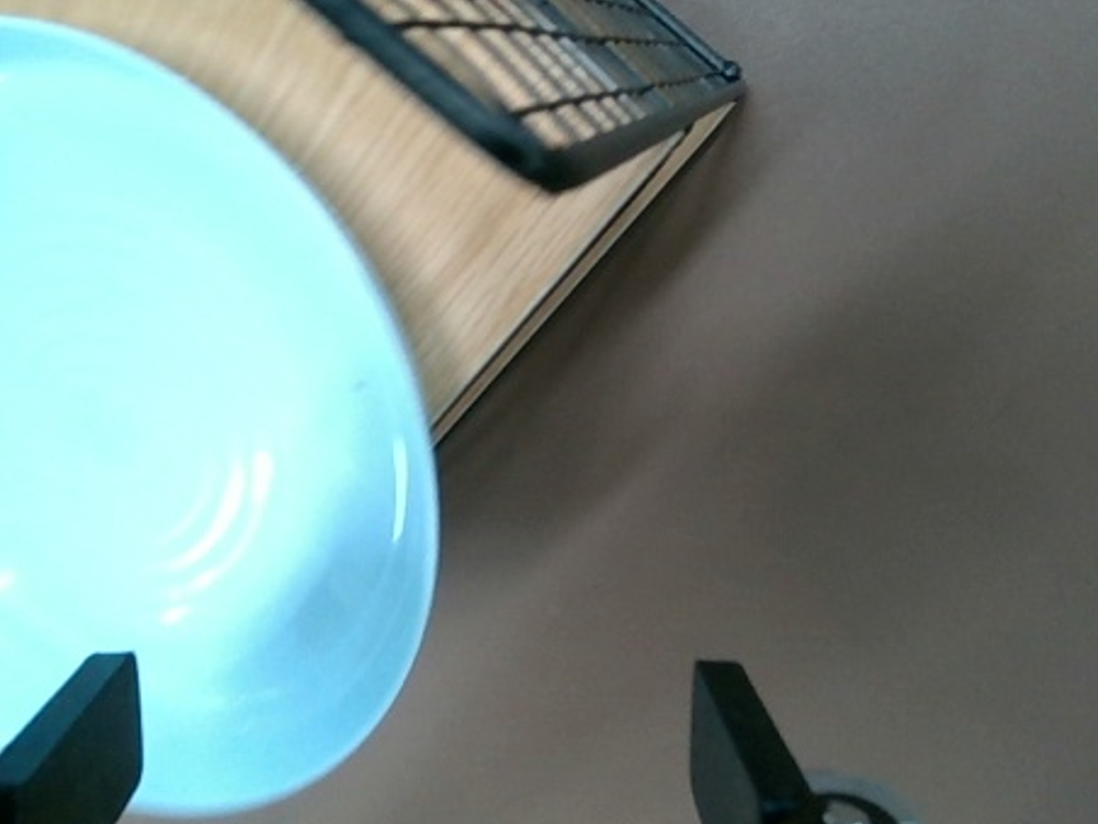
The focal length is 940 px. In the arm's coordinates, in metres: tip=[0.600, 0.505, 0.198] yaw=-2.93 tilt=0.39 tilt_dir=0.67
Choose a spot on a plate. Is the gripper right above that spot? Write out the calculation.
Plate: at (78, 390)
Going straight down, the gripper lands at: (644, 348)
Error right in the picture ≈ -0.103 m
Error up in the picture ≈ 0.030 m (measured parallel to the ground, though from here the point appears below the landing spot)
Picture right, in the arm's axes = (cos(yaw), sin(yaw)) = (cos(-2.93), sin(-2.93)) = (-0.978, -0.210)
Picture up, in the arm's axes = (-sin(yaw), cos(yaw)) = (0.210, -0.978)
Move = error right × picture right + error up × picture up = -0.103 × (-0.978, -0.210) + 0.030 × (0.210, -0.978) = (0.107, -0.008) m
New position = tip + move = (0.600, 0.505) + (0.107, -0.008) = (0.707, 0.497) m
Distance to move = √(0.107² + (-0.008)²) = 0.107 m
Lined up (within 0.02 m)? 0.107 ≥ 0.02, so no
